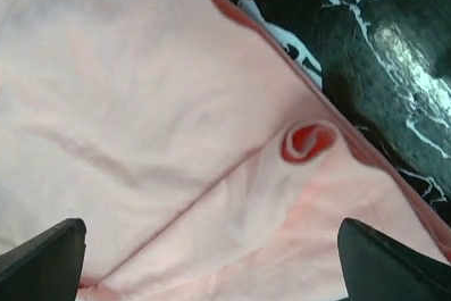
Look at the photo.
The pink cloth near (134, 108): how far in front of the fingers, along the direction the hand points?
0.125 m

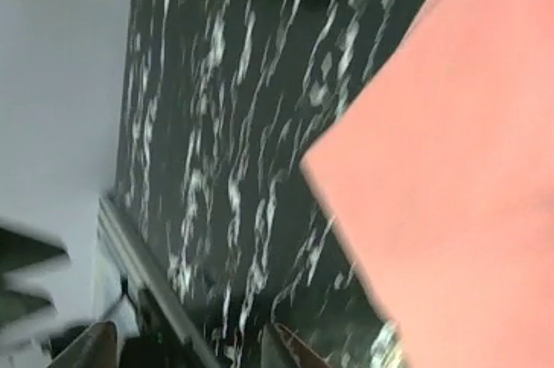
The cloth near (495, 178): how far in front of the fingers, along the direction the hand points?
0.107 m

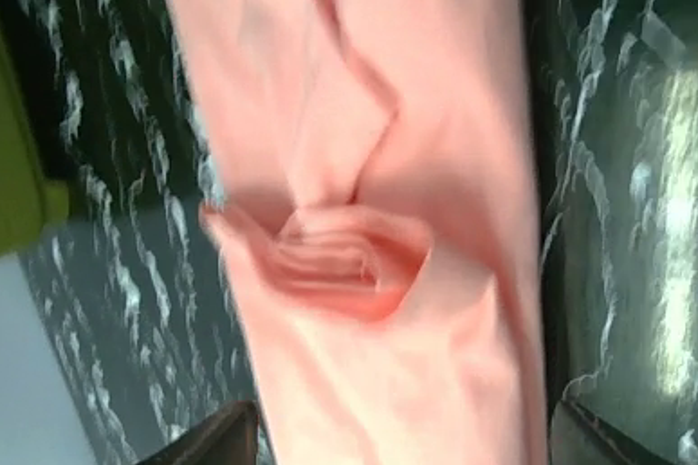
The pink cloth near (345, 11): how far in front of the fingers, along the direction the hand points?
0.181 m

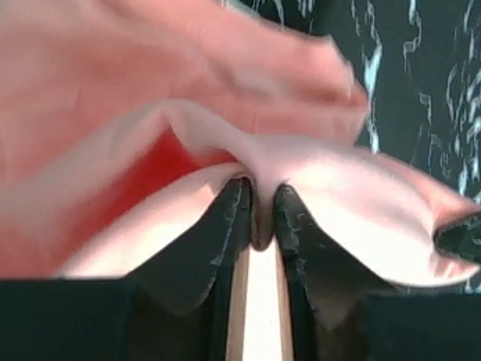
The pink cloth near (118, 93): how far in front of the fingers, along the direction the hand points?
0.091 m

